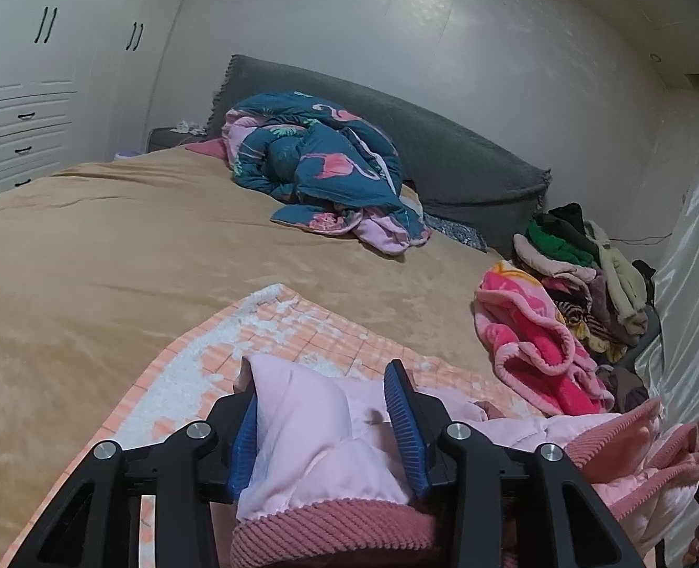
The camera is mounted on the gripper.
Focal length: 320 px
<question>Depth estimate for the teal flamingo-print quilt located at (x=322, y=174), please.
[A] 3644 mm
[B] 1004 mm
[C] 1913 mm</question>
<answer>[B]</answer>
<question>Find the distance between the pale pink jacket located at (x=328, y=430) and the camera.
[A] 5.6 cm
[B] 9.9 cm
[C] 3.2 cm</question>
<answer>[B]</answer>
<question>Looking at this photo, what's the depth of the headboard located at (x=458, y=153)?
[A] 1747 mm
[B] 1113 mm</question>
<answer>[A]</answer>
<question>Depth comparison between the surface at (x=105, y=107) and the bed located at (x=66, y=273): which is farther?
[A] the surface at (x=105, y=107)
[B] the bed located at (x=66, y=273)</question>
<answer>[A]</answer>
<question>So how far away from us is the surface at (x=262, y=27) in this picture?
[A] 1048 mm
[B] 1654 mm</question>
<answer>[B]</answer>
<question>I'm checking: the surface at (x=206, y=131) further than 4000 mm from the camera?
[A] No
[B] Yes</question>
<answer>[A]</answer>
